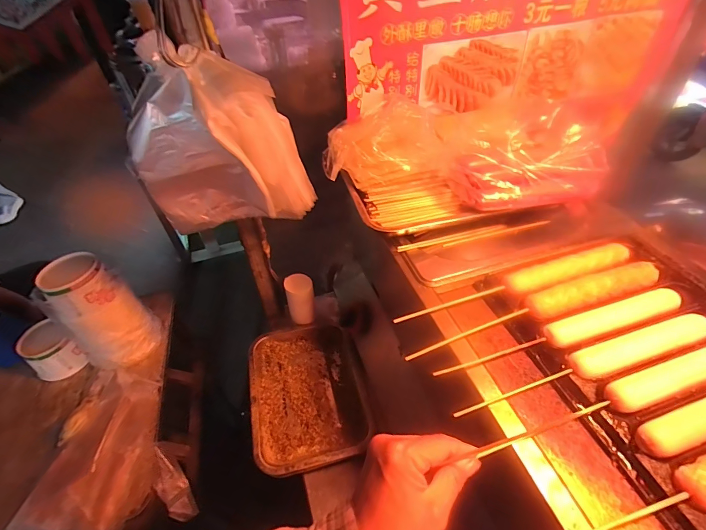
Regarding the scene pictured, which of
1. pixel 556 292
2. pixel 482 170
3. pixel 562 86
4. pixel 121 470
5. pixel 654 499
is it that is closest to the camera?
pixel 654 499

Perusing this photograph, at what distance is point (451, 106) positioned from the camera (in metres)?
0.651

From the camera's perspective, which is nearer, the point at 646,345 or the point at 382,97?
the point at 646,345

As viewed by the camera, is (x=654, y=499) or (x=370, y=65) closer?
(x=654, y=499)

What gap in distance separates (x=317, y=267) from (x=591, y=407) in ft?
1.963

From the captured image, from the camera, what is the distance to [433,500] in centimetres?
26.3

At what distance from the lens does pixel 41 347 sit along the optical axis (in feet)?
2.237

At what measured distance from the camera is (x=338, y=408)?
608 millimetres

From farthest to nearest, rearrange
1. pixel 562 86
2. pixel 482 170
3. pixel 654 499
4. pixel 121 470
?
pixel 562 86 > pixel 121 470 > pixel 482 170 > pixel 654 499

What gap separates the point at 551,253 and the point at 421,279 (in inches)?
6.77

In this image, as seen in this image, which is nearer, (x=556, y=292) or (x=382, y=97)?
(x=556, y=292)

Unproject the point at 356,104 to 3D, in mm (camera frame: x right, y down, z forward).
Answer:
(6, -266, 593)

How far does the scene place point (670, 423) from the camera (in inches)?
11.95

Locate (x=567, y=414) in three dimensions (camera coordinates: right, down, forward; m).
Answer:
(0.192, 0.133, 0.320)

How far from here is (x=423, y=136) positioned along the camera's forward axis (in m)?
0.547

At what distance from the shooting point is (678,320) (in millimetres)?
372

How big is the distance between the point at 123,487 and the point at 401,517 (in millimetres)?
516

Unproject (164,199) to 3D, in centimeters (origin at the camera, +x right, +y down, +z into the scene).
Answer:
(-24.9, -8.6, 47.4)

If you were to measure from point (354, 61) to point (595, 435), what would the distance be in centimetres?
55.6

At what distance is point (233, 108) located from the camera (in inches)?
15.48

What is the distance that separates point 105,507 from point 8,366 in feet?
1.427

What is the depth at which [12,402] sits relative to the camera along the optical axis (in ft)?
2.190

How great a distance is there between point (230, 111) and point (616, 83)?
723 millimetres
